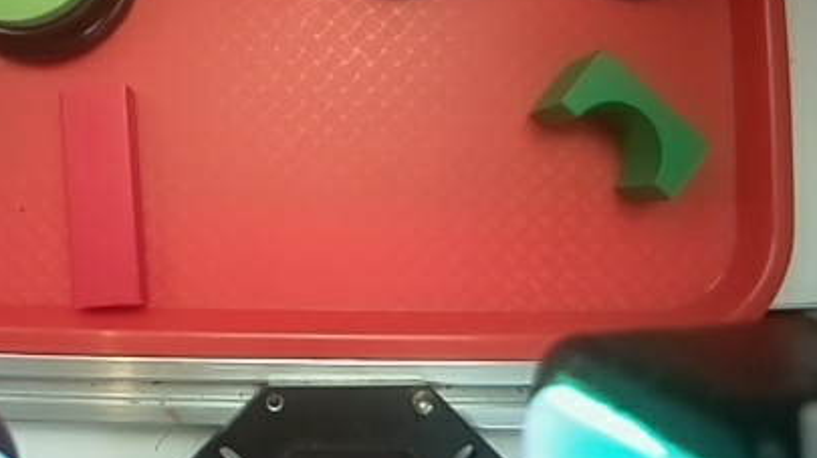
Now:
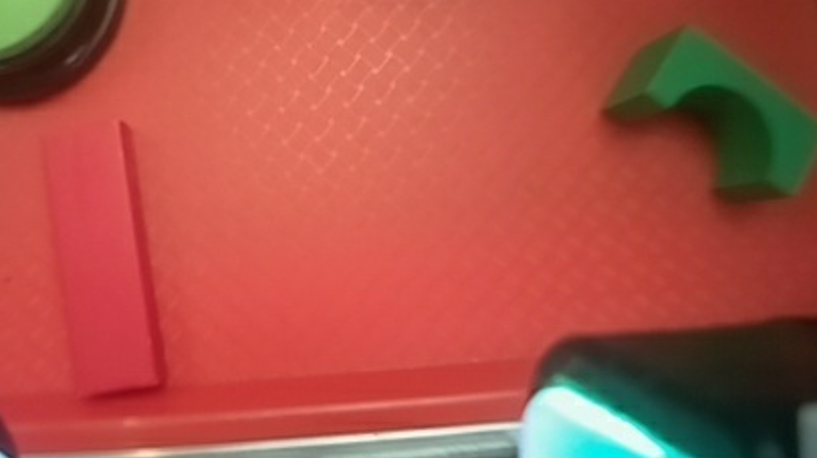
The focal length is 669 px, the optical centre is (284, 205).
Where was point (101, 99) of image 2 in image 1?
[111, 65]
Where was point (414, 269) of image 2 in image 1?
[359, 231]
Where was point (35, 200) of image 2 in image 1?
[49, 146]
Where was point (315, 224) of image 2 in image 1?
[281, 187]
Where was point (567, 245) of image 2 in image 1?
[488, 222]
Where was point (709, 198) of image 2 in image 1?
[611, 195]
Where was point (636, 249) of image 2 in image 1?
[544, 231]
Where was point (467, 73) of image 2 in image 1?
[420, 72]
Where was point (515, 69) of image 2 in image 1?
[461, 72]
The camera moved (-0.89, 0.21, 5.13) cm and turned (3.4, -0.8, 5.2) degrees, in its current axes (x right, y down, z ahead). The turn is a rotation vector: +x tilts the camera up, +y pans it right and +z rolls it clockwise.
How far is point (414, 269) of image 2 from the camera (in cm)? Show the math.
Same point in image 1: (359, 231)
Lens distortion: small
Without the rotation = (359, 231) rotated by (-3.4, 0.8, -5.2) degrees = (373, 264)
Disparity in x = 373 - 414 = -41 px
Pixels from centre = 373 - 284 = 89 px
Depth = (focal length · move right - pixels from centre · move ahead) / disparity = (669 · (-0.89) - 89 · 5.13) / (-41) = (-595.41 - 456.57) / (-41) = -1051.98 / (-41) = 25.7 cm
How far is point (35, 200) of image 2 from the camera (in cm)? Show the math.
Same point in image 1: (49, 146)
Lens distortion: small
Without the rotation = (49, 146) rotated by (-3.4, 0.8, -5.2) degrees = (57, 207)
Disparity in x = 57 - 35 = 22 px
Pixels from centre = 57 - 284 = -227 px
Depth = (focal length · move right - pixels from centre · move ahead) / disparity = (669 · (-0.89) - (-227) · 5.13) / 22 = (-595.41 - (-1164.51)) / 22 = 569.1 / 22 = 25.9 cm
